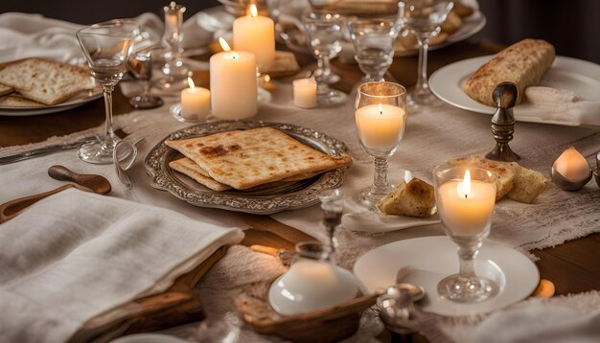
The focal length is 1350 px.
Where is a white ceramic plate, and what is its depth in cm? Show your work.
Pixel: (446, 264)
Opposite edges: (356, 264), (538, 280)
Span in the image = √((538 - 356)² + (280 - 264)²) = 183 px
True span ≈ 21.7 cm
Depth = focal length × true span / span in the image = 1350 × 21.7 / 183 = 160.1 cm
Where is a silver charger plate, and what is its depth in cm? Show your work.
Pixel: (252, 195)
Opposite edges: (147, 169), (342, 174)
Span in the image = √((342 - 147)² + (174 - 169)²) = 195 px
True span ≈ 26.3 cm
Depth = focal length × true span / span in the image = 1350 × 26.3 / 195 = 182.1 cm
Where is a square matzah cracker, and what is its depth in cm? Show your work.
Pixel: (255, 157)
Opposite edges: (165, 142), (351, 161)
Span in the image = √((351 - 165)² + (161 - 142)²) = 187 px
True span ≈ 25.8 cm
Depth = focal length × true span / span in the image = 1350 × 25.8 / 187 = 186.3 cm
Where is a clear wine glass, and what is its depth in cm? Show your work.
Pixel: (106, 73)
Opposite edges: (97, 163), (112, 21)
Span in the image = √((112 - 97)² + (163 - 21)²) = 143 px
True span ≈ 20.5 cm
Depth = focal length × true span / span in the image = 1350 × 20.5 / 143 = 193.5 cm
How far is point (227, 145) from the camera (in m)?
1.908
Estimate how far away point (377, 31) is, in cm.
212.0
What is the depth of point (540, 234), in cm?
171.8
